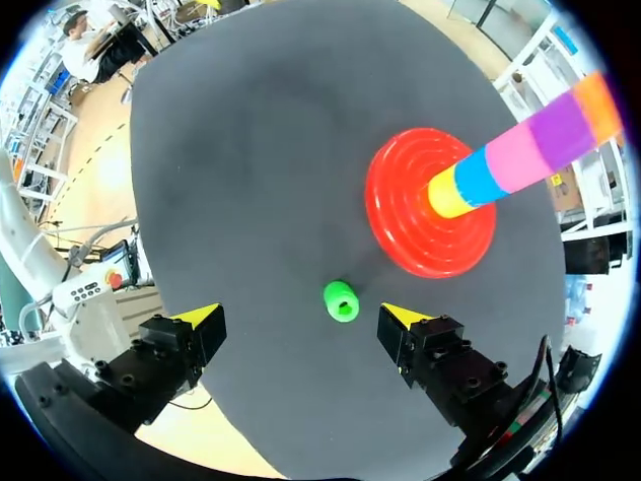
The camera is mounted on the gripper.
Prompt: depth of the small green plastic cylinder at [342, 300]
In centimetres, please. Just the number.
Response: 15.7

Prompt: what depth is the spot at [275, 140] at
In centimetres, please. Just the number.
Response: 22.2

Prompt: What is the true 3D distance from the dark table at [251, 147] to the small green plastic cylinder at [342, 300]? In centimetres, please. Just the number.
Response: 19.1

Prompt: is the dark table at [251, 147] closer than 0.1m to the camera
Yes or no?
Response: no

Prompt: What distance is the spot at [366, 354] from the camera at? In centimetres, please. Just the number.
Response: 20.6

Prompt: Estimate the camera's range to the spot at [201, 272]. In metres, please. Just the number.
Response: 0.213

